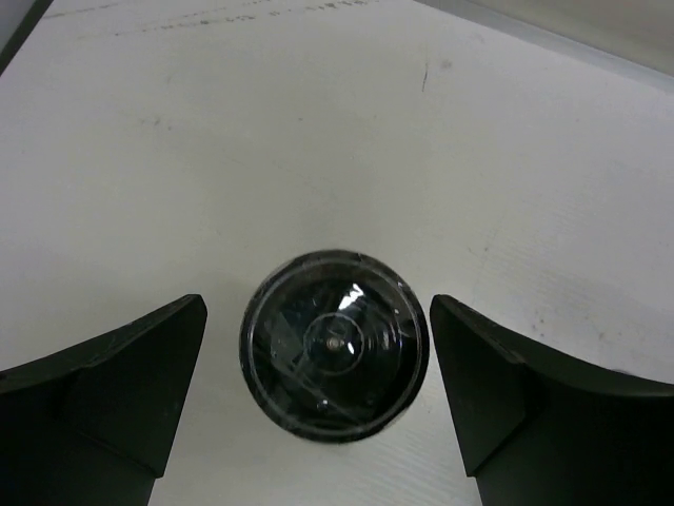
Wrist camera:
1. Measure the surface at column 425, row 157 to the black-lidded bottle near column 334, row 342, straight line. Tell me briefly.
My estimate is 19.8 cm.
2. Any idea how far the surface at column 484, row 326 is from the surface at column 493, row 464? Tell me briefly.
3.3 cm or so.
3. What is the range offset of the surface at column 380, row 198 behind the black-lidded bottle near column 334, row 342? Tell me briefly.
by 15.1 cm
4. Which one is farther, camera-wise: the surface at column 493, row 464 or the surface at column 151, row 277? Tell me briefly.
The surface at column 151, row 277, I'd say.
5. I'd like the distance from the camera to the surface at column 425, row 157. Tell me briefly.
Roughly 29.2 cm.
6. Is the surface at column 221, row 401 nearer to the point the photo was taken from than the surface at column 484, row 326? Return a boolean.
false
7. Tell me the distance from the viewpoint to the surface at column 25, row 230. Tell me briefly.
Around 27.6 cm.
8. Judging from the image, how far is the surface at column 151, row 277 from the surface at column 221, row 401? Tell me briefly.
It's about 9.2 cm.
